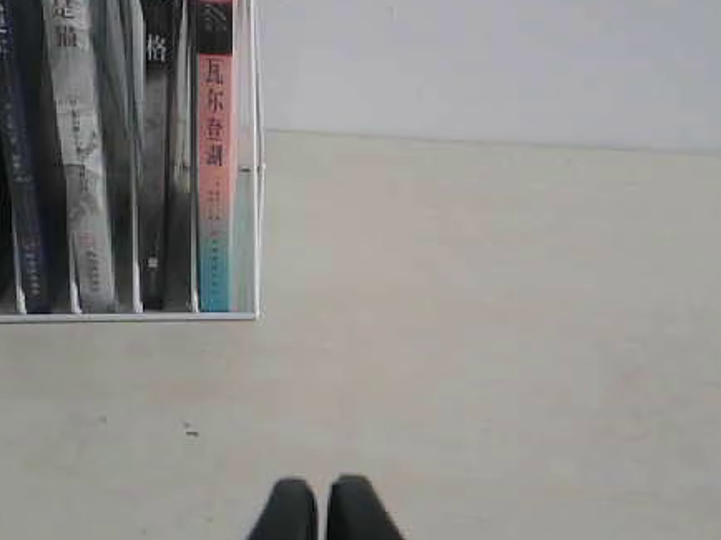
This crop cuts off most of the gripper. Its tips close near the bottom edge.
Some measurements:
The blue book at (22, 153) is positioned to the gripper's left.
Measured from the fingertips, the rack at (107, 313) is 359 millimetres away.
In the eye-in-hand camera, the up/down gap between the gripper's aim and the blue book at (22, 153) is 7 millimetres up.
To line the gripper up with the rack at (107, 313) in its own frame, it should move 120 millimetres left and 84 millimetres down.
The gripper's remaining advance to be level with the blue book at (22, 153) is 303 millimetres.
